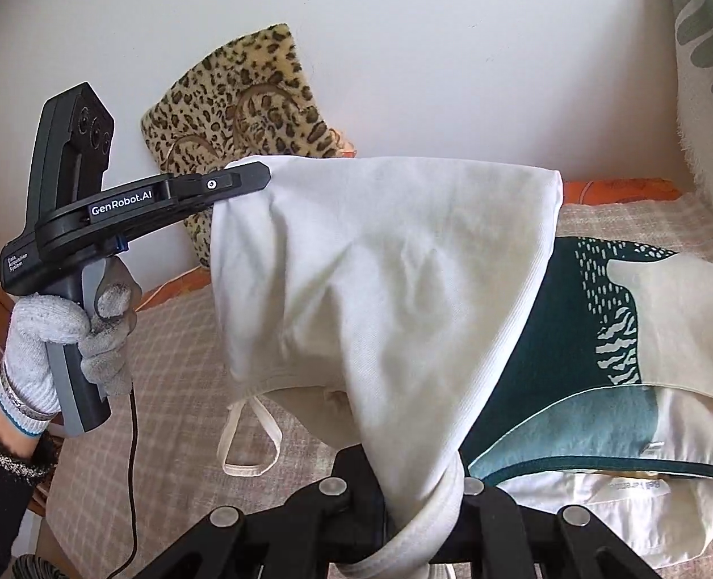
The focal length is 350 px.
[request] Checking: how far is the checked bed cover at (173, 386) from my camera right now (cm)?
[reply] Roughly 42.5 cm from the viewpoint.
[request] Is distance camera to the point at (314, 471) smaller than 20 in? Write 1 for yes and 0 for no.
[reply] 1
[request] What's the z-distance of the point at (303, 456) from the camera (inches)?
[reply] Its depth is about 10.7 in.
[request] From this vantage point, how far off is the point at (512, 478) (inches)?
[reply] Its depth is about 6.2 in.
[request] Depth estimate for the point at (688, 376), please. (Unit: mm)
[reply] Somewhere near 125 mm.
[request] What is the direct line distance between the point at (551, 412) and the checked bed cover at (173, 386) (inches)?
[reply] About 17.8 in apart.
